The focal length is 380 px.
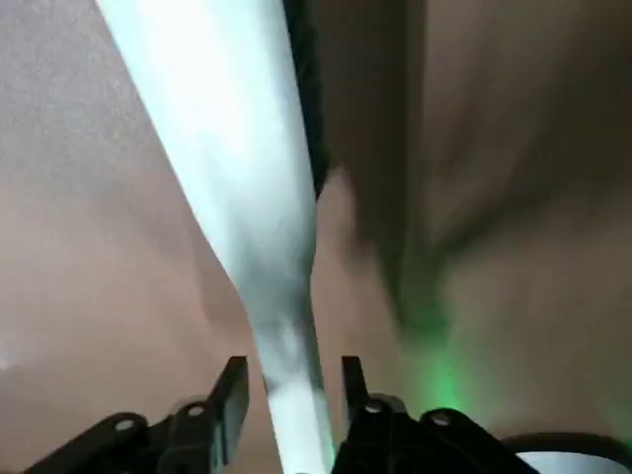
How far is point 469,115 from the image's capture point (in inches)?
5.44

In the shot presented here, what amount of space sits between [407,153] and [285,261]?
0.217 ft

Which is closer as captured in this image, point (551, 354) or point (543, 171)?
point (543, 171)

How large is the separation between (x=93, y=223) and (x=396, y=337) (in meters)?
0.180

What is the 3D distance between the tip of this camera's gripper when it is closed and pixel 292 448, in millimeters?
32

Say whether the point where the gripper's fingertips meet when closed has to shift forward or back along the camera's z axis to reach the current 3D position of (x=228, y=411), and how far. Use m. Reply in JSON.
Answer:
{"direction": "back", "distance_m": 0.035}

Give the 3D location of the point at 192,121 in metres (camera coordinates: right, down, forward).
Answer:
(-0.032, -0.030, 0.098)

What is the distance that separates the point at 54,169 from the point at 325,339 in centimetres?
17.1

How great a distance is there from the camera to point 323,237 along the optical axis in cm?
18.3

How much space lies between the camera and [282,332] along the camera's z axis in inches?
5.27

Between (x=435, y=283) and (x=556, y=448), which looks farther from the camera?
(x=556, y=448)

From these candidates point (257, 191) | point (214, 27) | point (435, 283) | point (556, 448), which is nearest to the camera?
point (214, 27)

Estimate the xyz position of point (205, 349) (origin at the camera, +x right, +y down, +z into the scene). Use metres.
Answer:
(-0.076, 0.076, 0.261)

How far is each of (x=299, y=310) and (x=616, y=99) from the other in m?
0.131

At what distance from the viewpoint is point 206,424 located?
0.104 meters

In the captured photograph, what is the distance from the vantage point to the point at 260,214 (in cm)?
11.6

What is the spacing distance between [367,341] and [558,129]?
6.09 inches

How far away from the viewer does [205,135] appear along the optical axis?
0.100m

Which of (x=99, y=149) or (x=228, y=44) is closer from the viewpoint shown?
(x=228, y=44)

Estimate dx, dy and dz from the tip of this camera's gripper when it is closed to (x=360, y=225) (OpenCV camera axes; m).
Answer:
(0.029, -0.061, 0.022)

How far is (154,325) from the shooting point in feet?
0.810

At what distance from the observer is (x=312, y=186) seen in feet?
0.417

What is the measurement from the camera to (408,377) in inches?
10.38

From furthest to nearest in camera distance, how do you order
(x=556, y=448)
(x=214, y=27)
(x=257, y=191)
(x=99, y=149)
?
(x=556, y=448)
(x=99, y=149)
(x=257, y=191)
(x=214, y=27)

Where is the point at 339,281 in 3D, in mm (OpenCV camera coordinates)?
(12, 23, 204)

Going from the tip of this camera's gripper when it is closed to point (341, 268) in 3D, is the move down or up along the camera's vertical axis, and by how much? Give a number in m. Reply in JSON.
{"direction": "up", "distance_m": 0.039}

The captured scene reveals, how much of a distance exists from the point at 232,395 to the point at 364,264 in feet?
0.309
